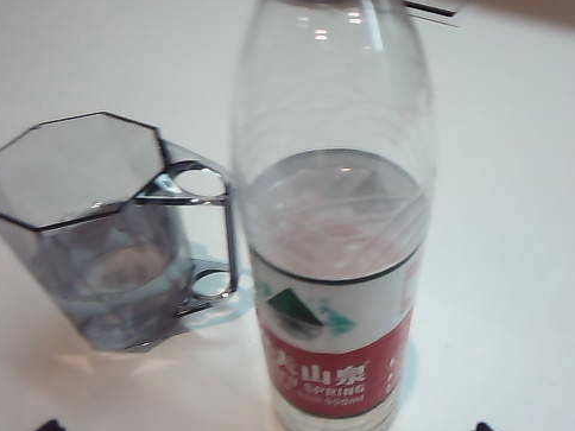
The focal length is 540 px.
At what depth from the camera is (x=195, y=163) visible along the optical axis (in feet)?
0.84

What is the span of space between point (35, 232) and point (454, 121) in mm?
329

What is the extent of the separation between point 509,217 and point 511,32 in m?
0.27

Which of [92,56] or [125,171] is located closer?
[125,171]

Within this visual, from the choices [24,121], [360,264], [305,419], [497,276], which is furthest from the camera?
[24,121]

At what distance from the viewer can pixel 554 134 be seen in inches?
16.56

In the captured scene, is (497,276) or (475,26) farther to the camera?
(475,26)

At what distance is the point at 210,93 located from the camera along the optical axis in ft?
1.54

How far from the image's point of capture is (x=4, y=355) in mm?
295

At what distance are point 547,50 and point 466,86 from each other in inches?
4.37

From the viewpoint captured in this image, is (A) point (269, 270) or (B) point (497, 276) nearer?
(A) point (269, 270)

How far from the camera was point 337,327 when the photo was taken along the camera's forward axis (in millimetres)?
172

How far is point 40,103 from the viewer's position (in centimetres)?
46.3

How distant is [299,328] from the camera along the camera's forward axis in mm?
175

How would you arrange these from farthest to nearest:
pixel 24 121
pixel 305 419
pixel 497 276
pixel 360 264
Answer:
1. pixel 24 121
2. pixel 497 276
3. pixel 305 419
4. pixel 360 264

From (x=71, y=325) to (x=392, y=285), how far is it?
21.0 centimetres

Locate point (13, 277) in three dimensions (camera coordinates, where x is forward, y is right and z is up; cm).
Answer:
(33.3, -16.2, -3.7)

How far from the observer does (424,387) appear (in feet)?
0.89

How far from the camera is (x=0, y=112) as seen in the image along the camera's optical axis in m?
0.46

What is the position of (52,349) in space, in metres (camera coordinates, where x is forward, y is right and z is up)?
(0.297, -0.125, -0.072)

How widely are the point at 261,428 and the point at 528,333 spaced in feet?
0.51

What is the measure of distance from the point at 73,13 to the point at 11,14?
62mm

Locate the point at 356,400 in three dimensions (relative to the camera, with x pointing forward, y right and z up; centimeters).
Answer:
(21.1, 2.7, -7.3)
